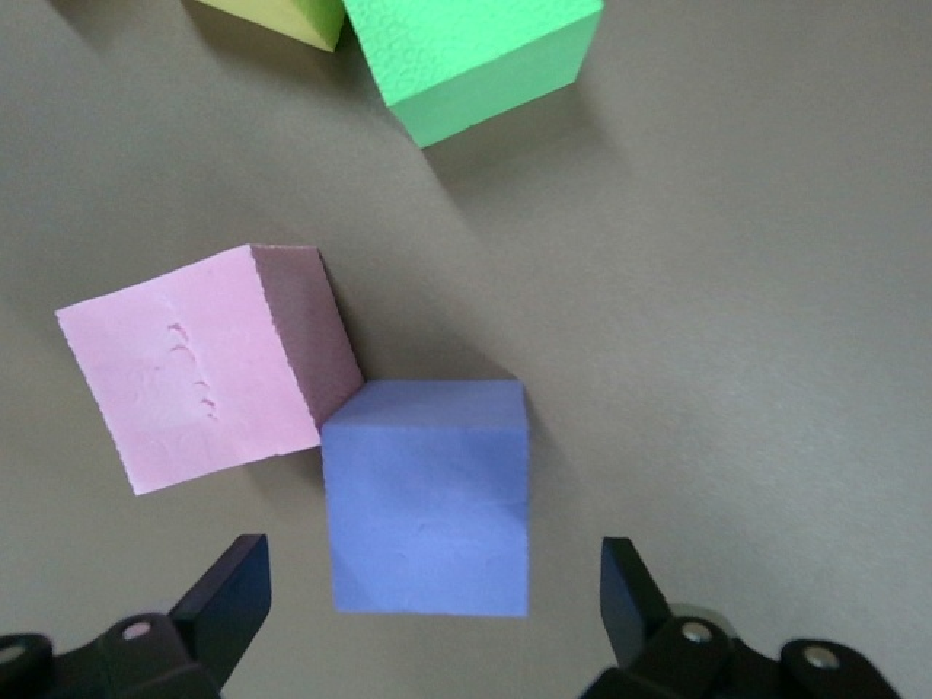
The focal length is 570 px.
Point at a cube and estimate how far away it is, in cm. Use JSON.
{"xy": [425, 457], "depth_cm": 16.4}
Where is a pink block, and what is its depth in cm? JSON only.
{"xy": [219, 363], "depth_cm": 16.2}
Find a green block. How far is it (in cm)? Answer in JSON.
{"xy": [455, 64], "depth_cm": 14.4}
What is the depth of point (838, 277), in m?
0.207
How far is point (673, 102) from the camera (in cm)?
20.0
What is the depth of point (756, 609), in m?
0.231
